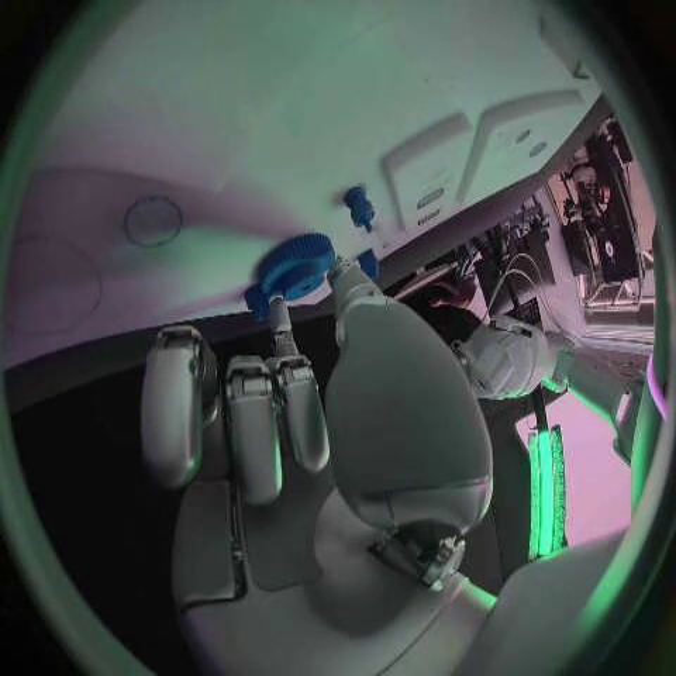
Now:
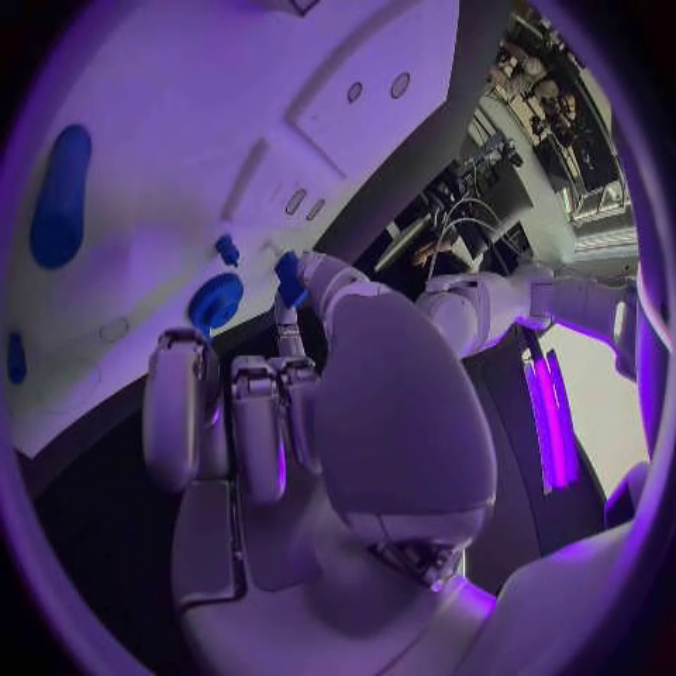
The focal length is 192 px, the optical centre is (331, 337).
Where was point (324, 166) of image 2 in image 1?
[463, 179]
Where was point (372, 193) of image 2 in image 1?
[452, 224]
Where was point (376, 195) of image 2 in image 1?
[453, 227]
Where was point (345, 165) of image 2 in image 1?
[472, 188]
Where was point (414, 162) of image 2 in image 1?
[488, 211]
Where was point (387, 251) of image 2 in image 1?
[410, 285]
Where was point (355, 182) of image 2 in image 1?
[459, 207]
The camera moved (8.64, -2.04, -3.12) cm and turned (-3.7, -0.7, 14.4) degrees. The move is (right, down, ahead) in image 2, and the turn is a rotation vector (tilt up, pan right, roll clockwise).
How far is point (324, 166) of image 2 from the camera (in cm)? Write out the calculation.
Match in image 1: (463, 179)
Lens distortion: too large to triangulate
Depth by eye ≈ 13.9 cm
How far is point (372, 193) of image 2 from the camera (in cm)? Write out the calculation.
Match in image 1: (452, 224)
Lens distortion: too large to triangulate
Depth by eye ≈ 26.4 cm
